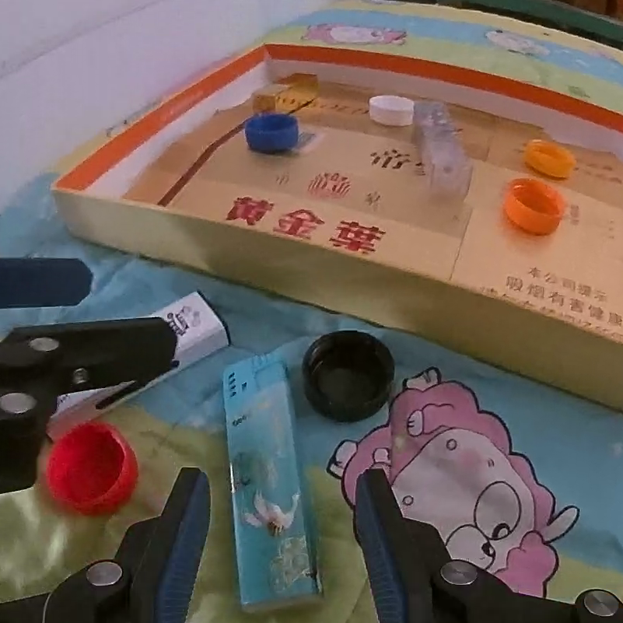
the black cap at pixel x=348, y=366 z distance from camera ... 6.3 inches.
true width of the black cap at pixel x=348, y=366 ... 1.2 inches.
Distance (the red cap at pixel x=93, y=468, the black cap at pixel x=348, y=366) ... 3.6 inches.
